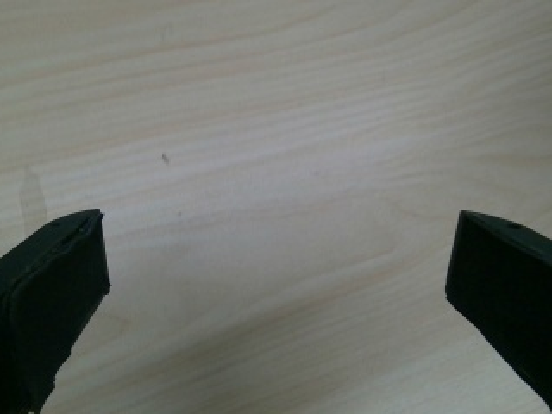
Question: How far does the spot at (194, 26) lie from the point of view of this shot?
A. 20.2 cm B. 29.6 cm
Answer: A. 20.2 cm

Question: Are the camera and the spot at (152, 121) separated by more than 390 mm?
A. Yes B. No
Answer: B. No

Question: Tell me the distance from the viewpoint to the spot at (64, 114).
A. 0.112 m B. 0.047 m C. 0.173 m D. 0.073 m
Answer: C. 0.173 m

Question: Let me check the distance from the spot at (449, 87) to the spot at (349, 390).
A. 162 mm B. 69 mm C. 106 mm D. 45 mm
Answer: A. 162 mm

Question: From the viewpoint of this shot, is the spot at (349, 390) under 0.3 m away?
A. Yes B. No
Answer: A. Yes

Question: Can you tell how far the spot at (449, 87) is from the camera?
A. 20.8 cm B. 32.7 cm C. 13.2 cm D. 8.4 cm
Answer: A. 20.8 cm

